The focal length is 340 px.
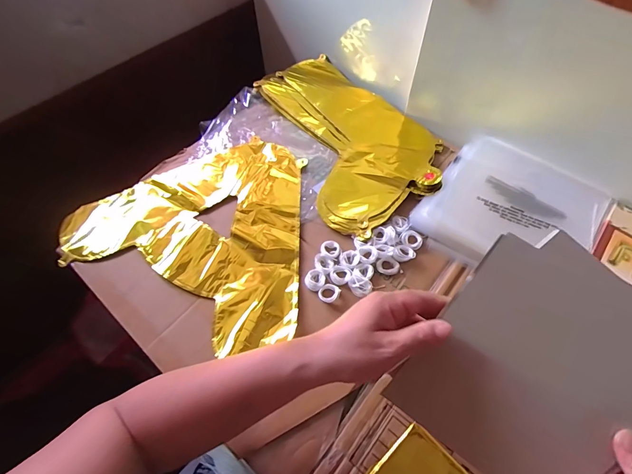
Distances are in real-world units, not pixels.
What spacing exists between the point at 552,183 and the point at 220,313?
0.532 meters

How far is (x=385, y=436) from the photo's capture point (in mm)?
387

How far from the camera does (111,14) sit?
77.6 cm

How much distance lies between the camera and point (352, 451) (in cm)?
38.2

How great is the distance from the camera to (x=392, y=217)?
518 millimetres

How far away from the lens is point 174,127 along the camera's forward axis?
113.6 centimetres

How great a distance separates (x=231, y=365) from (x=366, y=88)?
60.9cm

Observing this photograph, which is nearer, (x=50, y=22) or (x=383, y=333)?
(x=383, y=333)

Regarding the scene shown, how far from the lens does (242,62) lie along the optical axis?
1.292 meters

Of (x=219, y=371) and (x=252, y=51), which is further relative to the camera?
(x=252, y=51)

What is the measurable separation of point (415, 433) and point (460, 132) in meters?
0.482

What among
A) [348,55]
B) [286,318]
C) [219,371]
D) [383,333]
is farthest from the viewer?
[348,55]

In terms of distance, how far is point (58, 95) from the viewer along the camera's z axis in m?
0.730

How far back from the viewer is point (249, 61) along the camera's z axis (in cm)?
131.6

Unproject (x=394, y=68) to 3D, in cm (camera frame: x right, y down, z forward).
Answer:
(16.3, -35.0, 70.9)

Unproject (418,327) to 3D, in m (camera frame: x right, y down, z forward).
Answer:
(0.085, 0.075, 0.284)

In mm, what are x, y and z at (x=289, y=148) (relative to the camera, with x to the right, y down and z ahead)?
(-48, -157, 605)

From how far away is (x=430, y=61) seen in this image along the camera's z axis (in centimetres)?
55.2

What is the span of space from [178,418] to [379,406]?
0.224 meters

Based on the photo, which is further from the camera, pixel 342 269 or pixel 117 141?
pixel 117 141

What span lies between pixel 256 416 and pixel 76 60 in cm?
79.4

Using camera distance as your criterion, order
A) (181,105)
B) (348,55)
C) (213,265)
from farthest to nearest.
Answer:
(181,105) > (348,55) > (213,265)

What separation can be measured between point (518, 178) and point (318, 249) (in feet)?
1.102
